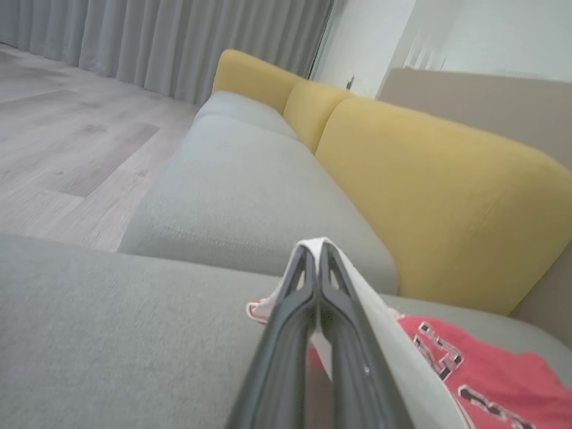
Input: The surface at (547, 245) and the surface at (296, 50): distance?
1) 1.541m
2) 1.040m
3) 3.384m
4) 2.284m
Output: 3) 3.384m
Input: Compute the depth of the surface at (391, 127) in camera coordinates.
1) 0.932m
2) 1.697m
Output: 1) 0.932m
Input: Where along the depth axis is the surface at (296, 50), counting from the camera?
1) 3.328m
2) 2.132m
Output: 1) 3.328m
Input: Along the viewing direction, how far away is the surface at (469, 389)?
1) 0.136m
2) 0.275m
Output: 2) 0.275m
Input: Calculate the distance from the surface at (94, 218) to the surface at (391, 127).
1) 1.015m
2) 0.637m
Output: 1) 1.015m
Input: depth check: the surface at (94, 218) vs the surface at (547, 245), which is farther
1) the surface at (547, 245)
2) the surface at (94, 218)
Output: 2) the surface at (94, 218)
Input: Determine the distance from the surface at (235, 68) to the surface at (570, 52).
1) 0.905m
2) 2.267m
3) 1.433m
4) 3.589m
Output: 2) 2.267m
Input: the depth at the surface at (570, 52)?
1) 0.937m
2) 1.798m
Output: 1) 0.937m
